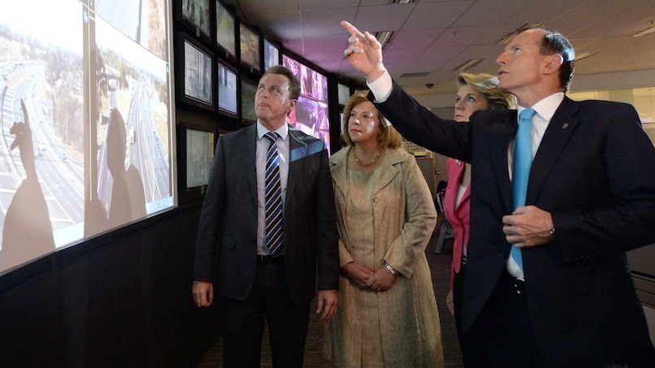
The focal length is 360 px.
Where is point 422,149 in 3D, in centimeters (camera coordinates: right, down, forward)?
(258, -94, 967)

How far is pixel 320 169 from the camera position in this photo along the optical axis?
151 cm

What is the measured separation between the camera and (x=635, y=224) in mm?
790

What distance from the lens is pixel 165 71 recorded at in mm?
1982

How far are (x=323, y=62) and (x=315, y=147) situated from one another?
5.41 metres

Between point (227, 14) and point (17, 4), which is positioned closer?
point (17, 4)

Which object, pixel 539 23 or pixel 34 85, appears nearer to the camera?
pixel 34 85

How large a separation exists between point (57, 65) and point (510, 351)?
151 cm

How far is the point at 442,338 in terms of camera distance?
8.88 ft

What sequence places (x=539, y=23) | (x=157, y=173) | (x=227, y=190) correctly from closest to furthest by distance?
(x=227, y=190) < (x=157, y=173) < (x=539, y=23)

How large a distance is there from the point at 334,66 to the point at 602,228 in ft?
21.4

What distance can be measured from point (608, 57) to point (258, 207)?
852 cm

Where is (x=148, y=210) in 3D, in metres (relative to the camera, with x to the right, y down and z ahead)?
(-0.84, 0.12, 1.72)

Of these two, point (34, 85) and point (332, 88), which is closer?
point (34, 85)

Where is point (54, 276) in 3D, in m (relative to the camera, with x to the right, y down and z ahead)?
(-0.85, 0.29, 1.15)

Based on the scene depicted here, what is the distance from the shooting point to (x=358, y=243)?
161cm

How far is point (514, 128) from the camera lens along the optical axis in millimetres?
1017

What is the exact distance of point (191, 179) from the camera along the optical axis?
2.45 meters

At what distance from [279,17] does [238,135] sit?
3.44 metres

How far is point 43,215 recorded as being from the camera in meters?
0.99

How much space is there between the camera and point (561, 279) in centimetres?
86

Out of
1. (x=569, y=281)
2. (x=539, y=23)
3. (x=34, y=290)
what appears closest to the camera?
(x=569, y=281)

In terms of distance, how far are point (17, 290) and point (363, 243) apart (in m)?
1.16
